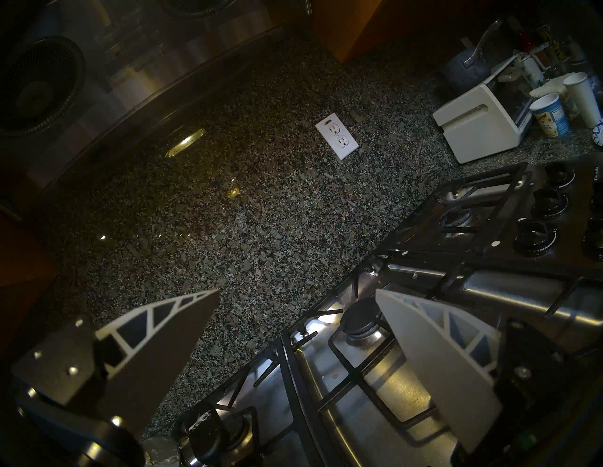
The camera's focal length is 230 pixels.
At what distance from the camera does point [358, 256] appear (millimetres)?
Answer:
593 millimetres
How far into the scene is point [468, 201], counting from the camera (millimetres)?
Answer:
441 millimetres
am i right that point [246, 441] is further from camera than point [262, 142]
Answer:
no
Next: depth of point [369, 62] minus depth of point [261, 428]. Give it in millimetres.
Answer:
332 millimetres
How far is point [369, 62] located from point [261, 428] (millimetres)?
Answer:
878 millimetres
For this image, determine the depth of point [263, 367]. Give it in millimetres.
Answer:
440 millimetres
